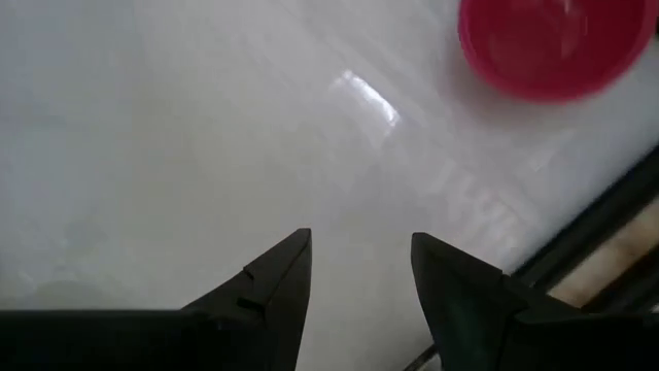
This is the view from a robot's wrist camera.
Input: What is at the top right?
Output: A pink bowl, partly out of view.
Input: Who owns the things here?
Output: I can't tell from the photo who owns them.
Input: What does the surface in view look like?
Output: It is a smooth, pale, slightly shiny surface with a bright reflection on it.
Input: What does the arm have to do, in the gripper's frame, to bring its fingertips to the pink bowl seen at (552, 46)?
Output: 15.0 cm right / 6.6 cm up / 16.2 cm forward
